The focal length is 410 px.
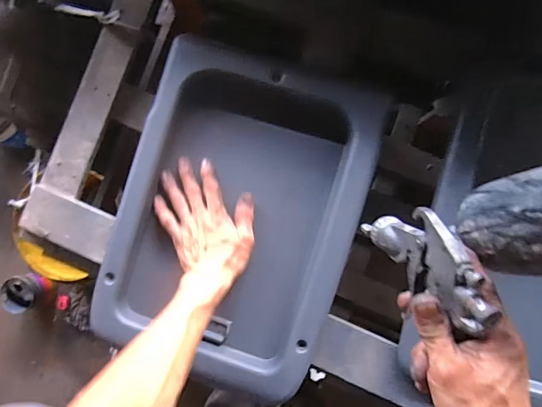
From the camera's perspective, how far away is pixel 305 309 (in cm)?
50.1

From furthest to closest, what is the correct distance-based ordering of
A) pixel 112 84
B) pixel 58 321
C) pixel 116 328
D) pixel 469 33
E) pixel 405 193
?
pixel 58 321
pixel 405 193
pixel 469 33
pixel 112 84
pixel 116 328

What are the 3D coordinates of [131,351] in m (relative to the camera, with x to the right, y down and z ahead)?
(-0.137, 0.145, 0.384)

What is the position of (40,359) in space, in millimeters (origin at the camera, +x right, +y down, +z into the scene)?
(-720, 488, 1186)

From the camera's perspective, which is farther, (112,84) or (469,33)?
(469,33)

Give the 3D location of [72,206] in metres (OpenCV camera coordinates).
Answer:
(-0.275, 0.004, 0.539)

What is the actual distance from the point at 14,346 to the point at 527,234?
139.7 centimetres

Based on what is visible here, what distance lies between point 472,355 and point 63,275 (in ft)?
2.81

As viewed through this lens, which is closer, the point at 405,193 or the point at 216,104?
the point at 216,104

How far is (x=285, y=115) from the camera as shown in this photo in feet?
1.76

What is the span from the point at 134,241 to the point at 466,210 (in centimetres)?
37.9

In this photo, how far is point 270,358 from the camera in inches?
20.06

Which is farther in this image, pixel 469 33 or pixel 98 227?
pixel 469 33

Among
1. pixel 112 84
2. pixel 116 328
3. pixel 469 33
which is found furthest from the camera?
pixel 469 33

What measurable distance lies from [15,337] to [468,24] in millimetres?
1393

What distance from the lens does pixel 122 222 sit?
50.9 cm

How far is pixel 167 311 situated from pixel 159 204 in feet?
0.50

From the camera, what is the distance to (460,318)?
30.3 cm

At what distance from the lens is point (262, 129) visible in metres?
0.55

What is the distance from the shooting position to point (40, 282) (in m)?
1.15

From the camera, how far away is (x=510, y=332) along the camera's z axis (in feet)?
0.97

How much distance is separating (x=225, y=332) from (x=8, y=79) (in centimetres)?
52.8

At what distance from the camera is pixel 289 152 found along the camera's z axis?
0.55m
